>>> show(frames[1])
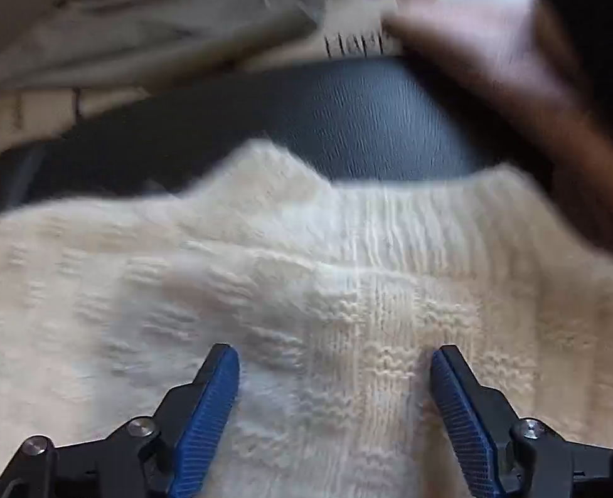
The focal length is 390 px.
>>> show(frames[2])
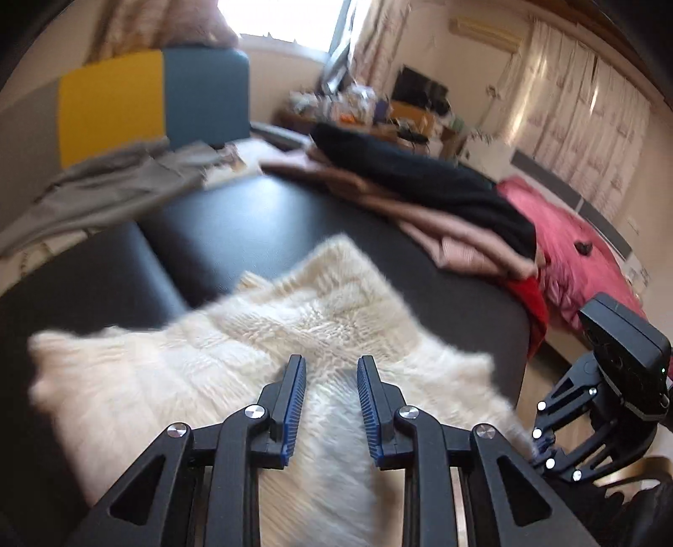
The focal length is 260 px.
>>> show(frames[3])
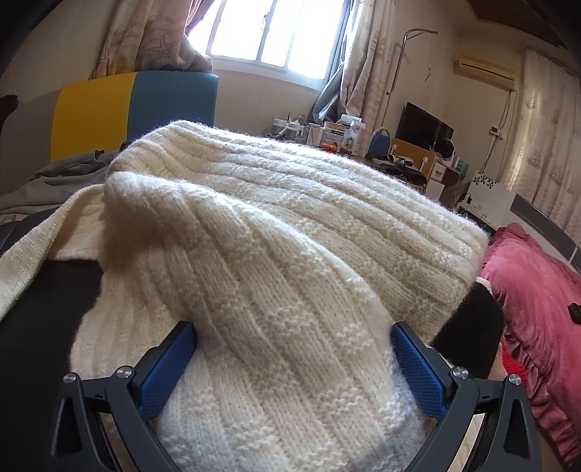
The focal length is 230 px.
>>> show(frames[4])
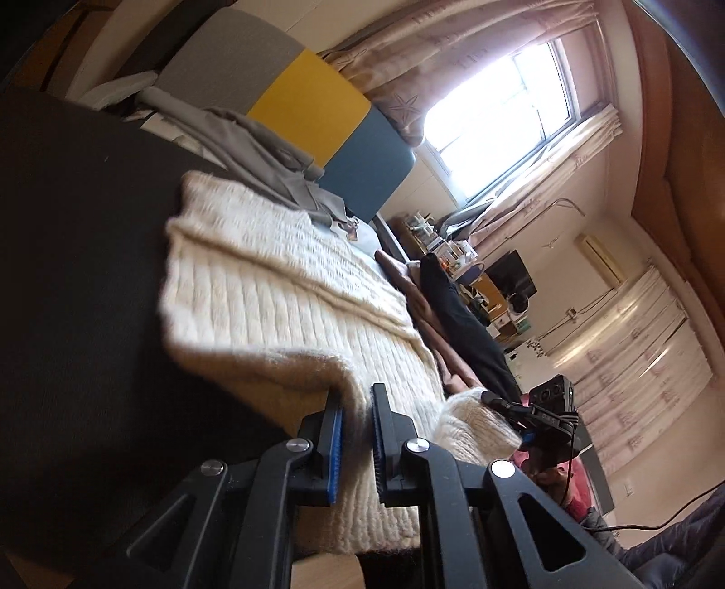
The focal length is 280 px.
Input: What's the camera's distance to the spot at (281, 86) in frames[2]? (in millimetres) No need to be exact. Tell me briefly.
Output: I'd say 1096 mm.
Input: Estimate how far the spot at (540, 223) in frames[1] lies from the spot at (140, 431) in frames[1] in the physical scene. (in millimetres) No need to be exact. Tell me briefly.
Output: Approximately 137 mm.
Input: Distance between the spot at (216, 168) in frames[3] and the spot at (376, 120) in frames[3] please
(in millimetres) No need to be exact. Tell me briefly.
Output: 1601 mm
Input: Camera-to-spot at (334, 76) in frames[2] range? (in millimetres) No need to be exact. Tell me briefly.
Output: 1211 mm, roughly.
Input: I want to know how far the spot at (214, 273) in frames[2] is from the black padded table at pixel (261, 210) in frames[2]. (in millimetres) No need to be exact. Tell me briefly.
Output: Somewhere around 152 mm.
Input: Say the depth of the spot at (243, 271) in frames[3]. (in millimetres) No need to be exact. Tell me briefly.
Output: About 91 mm from the camera.
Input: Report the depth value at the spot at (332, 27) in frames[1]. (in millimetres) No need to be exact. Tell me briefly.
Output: Somewhere near 422 mm.
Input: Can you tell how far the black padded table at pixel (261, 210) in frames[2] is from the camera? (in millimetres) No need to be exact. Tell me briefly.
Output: The depth is 366 mm.
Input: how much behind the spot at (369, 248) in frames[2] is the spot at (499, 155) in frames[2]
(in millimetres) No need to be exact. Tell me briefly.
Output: The spot at (499, 155) in frames[2] sits 1725 mm further back.
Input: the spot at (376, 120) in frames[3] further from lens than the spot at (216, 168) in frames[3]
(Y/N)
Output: Y
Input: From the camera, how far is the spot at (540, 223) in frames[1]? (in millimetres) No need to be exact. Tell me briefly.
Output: Estimated at 119 mm.
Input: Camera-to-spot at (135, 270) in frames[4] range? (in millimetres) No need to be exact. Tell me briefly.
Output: The spot at (135, 270) in frames[4] sits about 192 mm away.
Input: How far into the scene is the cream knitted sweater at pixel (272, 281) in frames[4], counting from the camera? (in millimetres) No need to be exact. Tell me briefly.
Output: It's about 297 mm away.
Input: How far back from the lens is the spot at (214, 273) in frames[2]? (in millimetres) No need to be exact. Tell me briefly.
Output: Roughly 257 mm from the viewpoint.
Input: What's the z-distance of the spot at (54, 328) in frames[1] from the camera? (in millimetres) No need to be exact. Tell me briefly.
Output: Maybe 136 mm.
